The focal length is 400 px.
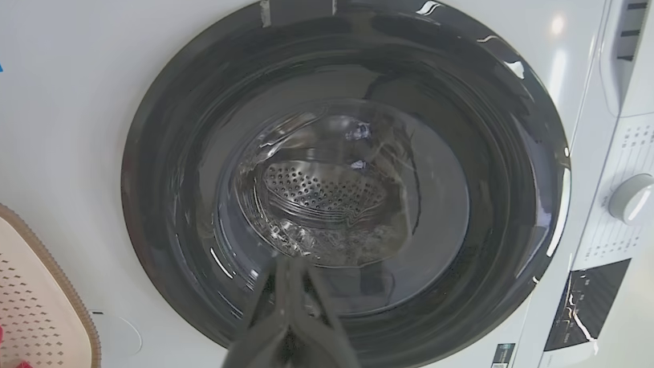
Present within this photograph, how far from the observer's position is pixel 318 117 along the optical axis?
0.425m

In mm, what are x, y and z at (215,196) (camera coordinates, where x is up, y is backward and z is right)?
(-15, -455, -133)

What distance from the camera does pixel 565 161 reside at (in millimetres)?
380

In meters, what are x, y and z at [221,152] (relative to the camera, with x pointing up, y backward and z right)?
(0.035, -0.426, -0.117)

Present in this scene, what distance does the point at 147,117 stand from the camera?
386mm

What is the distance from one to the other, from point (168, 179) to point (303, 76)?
18.8 centimetres

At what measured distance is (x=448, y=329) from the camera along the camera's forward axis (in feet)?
1.637

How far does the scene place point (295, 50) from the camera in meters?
0.355

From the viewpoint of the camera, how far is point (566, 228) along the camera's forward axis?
46.3 cm

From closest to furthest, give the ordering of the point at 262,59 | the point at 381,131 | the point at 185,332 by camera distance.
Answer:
the point at 262,59, the point at 381,131, the point at 185,332

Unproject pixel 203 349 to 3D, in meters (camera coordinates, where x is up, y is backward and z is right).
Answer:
(-0.266, -0.600, -0.199)

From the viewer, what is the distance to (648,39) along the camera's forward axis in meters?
0.366

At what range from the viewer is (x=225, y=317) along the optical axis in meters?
0.507

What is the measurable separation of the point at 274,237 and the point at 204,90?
0.722 feet

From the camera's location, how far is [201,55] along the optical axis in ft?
1.157

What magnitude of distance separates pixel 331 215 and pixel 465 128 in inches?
7.64

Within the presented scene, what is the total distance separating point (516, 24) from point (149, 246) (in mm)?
449

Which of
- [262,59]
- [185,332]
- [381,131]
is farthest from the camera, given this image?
[185,332]

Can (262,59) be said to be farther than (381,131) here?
No

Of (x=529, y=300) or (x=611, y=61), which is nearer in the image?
(x=611, y=61)

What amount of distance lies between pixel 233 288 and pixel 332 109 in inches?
10.35

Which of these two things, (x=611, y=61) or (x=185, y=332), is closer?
(x=611, y=61)

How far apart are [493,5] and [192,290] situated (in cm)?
45.1
